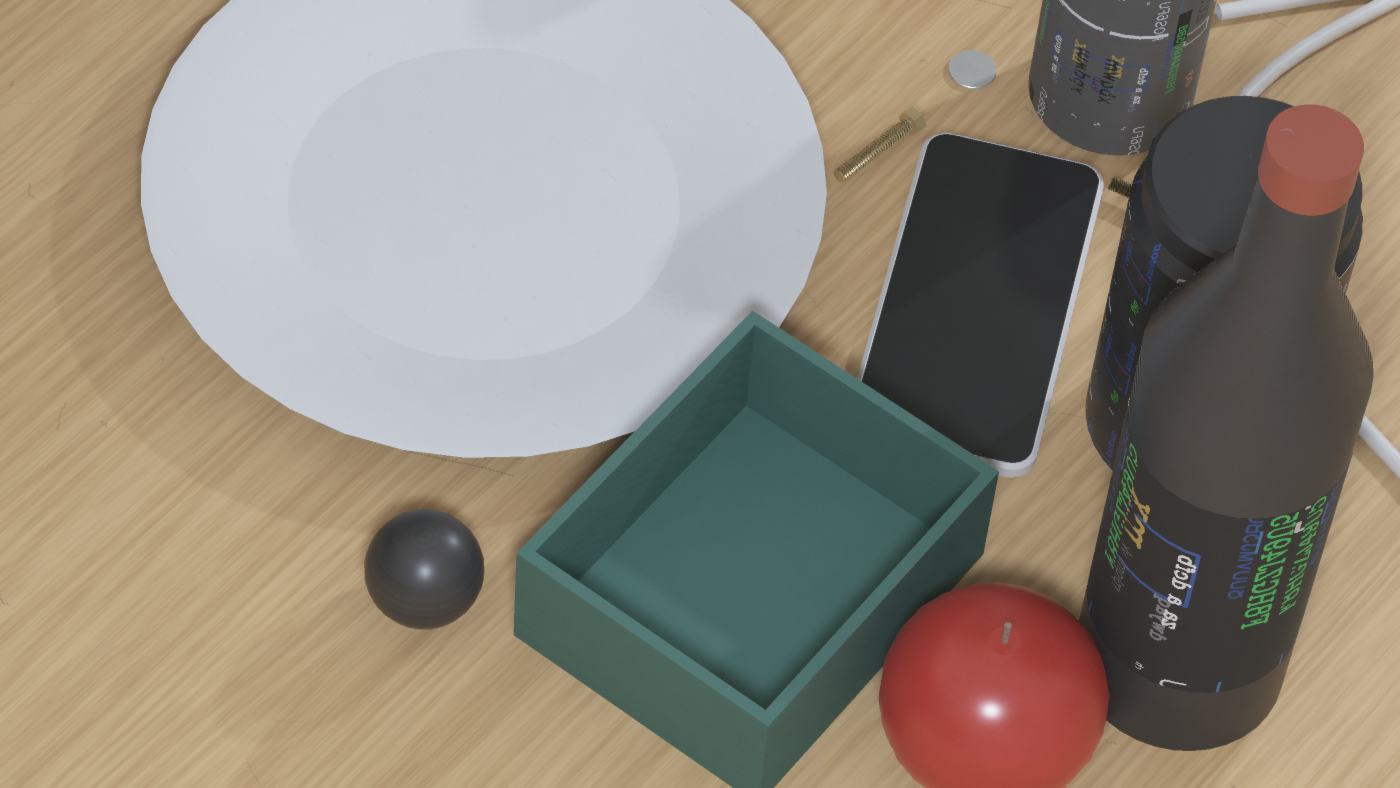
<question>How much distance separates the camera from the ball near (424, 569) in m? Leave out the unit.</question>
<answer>1.59</answer>
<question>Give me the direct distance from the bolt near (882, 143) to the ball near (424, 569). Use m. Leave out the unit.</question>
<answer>0.28</answer>
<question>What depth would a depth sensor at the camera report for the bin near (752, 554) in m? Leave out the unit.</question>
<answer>1.65</answer>
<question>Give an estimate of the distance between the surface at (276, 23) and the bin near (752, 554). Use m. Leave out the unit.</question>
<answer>0.30</answer>
